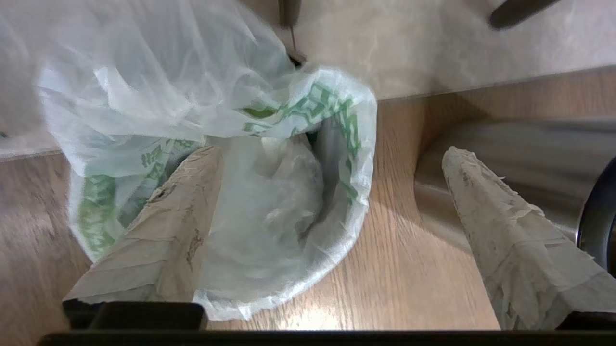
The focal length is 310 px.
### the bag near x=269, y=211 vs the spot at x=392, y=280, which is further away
spot at x=392, y=280

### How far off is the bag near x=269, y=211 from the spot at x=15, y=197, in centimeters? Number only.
51.6

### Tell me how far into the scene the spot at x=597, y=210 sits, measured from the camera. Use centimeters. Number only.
26.7

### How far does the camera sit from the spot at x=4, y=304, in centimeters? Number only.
51.1

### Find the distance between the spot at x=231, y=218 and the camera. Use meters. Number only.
0.234

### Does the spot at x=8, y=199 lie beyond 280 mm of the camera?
yes

